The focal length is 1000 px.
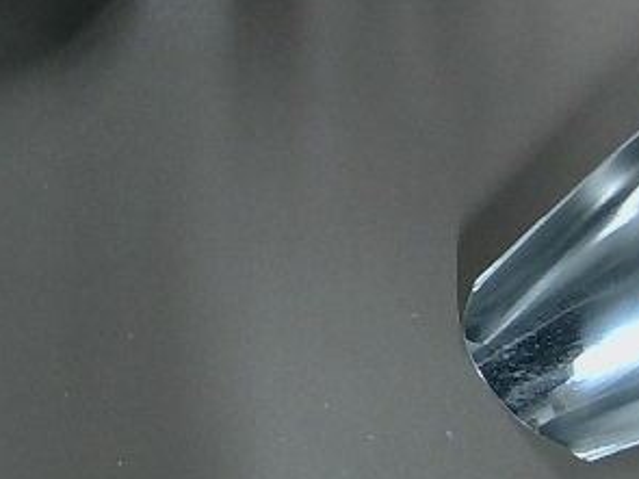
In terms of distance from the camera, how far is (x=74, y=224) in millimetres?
342

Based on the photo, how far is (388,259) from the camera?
346 millimetres

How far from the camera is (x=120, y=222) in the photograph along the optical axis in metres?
0.343

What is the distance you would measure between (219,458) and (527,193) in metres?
0.140

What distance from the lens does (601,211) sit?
12.78 inches

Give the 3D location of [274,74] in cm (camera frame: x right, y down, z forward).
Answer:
(-1.6, -5.7, 34.3)

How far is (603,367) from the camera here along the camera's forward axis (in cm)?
33.5

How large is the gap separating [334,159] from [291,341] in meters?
0.064

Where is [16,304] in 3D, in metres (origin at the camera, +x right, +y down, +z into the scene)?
(-0.105, 0.023, 0.342)

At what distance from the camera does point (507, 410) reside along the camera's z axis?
13.76 inches

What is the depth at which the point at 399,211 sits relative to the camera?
1.135 feet

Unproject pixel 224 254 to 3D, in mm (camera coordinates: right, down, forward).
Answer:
(-33, 5, 344)

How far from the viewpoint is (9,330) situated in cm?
34.3

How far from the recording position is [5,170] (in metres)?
0.341

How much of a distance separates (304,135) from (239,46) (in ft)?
0.124

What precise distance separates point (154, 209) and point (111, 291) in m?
0.032

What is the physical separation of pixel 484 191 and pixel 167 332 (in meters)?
0.119

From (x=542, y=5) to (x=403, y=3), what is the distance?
4.7cm
